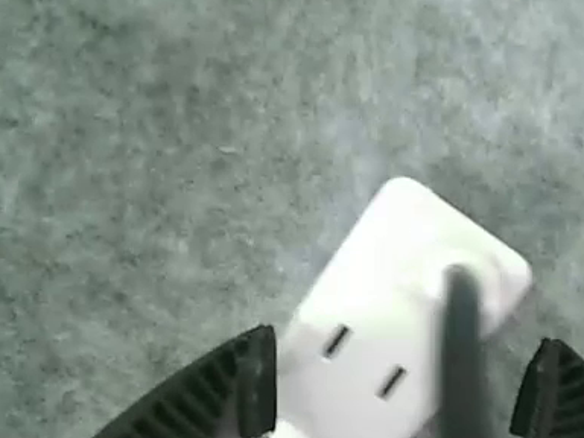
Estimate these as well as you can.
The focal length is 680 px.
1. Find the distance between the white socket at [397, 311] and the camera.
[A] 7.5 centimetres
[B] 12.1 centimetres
B
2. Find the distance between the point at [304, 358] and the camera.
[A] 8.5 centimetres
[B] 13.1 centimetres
B
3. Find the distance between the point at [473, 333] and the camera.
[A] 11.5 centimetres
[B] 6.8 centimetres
A
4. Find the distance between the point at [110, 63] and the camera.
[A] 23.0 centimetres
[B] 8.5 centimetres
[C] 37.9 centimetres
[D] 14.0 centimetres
D
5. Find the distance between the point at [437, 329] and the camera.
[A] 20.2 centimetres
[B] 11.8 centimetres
B
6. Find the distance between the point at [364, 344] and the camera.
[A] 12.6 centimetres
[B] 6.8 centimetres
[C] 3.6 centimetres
A
